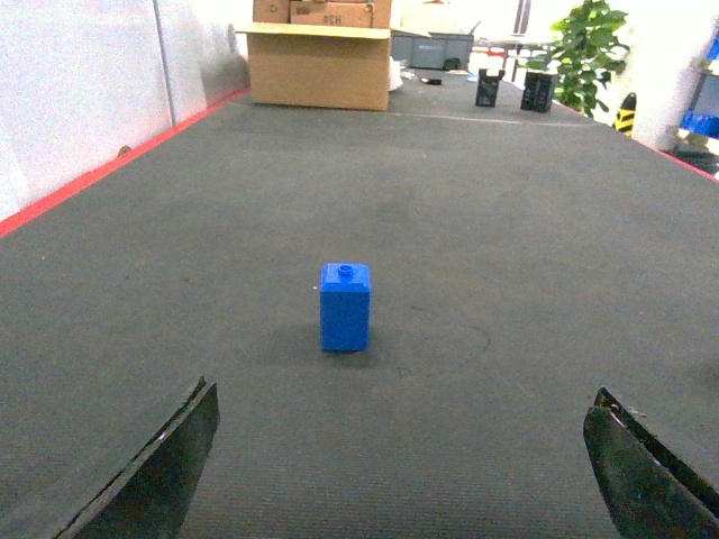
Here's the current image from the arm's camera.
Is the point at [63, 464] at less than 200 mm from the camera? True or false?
false

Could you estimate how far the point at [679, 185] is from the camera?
943 mm

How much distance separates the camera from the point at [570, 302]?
523 mm

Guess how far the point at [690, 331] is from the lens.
483 mm

